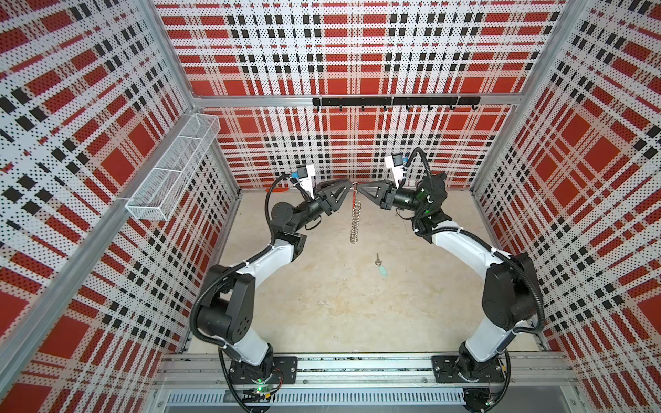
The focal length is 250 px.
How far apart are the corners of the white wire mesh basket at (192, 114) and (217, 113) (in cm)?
8.1
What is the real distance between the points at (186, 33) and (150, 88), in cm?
20.7
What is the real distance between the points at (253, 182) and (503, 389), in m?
1.250
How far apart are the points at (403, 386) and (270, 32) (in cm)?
112.9
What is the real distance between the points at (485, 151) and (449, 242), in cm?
72.3
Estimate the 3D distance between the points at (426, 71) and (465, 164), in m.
0.503
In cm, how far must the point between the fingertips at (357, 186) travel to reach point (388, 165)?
10.3
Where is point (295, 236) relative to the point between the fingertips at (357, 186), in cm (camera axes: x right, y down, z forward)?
-17.1, 14.0, -2.4
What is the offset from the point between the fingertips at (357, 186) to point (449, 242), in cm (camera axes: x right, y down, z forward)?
21.3, 14.5, -10.7
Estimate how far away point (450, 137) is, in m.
1.079
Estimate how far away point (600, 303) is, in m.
0.661
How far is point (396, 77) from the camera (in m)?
0.883
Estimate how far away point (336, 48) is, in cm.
80.8
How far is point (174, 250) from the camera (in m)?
0.837
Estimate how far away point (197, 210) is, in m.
0.983
